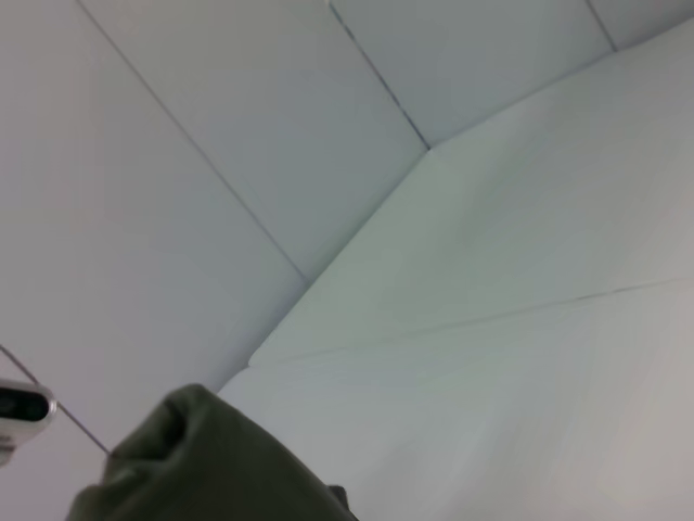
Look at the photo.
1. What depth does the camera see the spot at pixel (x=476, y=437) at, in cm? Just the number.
45.5
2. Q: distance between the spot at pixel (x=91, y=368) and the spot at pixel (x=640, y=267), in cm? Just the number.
66.7
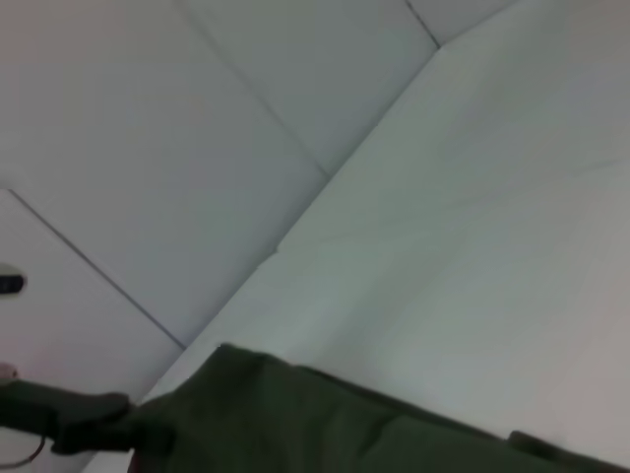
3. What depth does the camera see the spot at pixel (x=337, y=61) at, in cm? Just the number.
107.7
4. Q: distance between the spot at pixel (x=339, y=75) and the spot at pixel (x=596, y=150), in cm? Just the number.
64.5
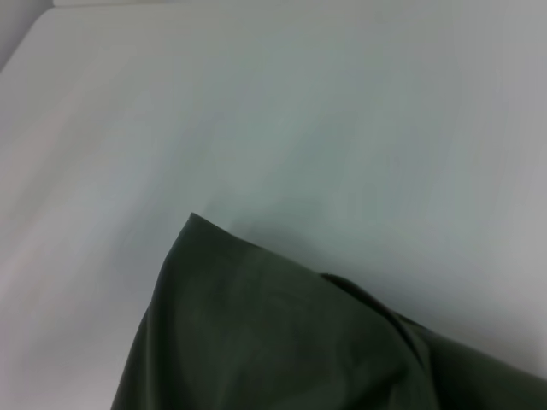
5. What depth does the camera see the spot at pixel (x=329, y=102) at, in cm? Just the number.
41.5
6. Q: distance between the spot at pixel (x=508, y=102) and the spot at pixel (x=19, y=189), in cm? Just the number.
49.3
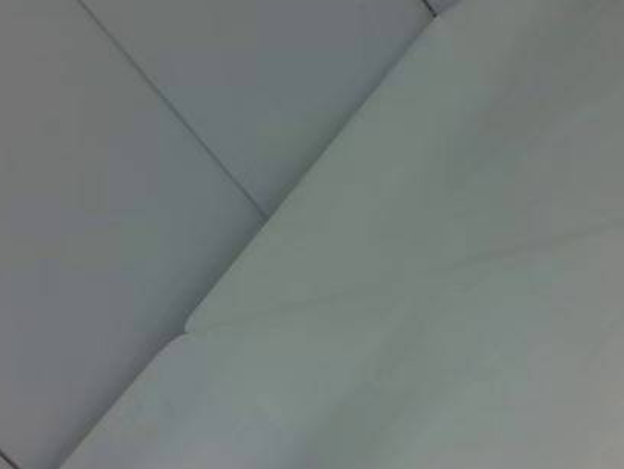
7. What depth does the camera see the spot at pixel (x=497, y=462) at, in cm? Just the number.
43.0
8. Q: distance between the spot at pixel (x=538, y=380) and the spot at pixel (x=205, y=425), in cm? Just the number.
31.2
